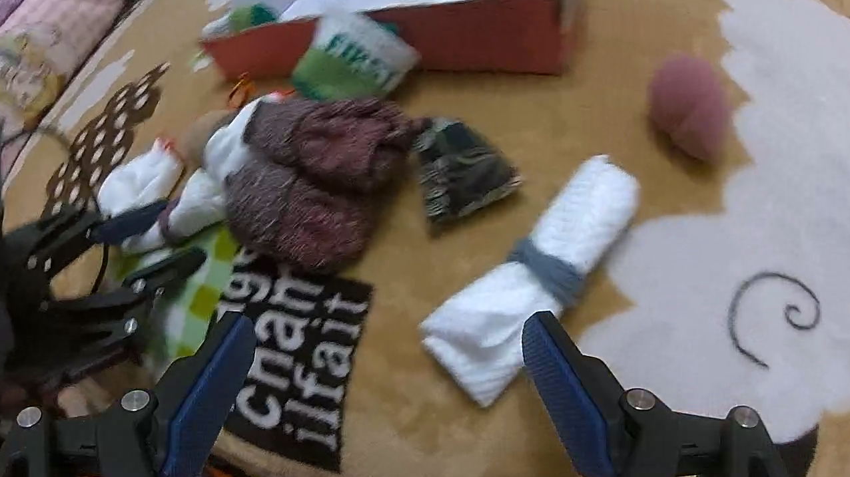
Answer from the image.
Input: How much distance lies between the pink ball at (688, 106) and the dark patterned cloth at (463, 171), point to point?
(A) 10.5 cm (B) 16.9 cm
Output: A
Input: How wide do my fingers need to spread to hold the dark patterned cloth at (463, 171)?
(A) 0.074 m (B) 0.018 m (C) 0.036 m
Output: C
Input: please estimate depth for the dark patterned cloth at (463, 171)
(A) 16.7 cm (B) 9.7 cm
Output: A
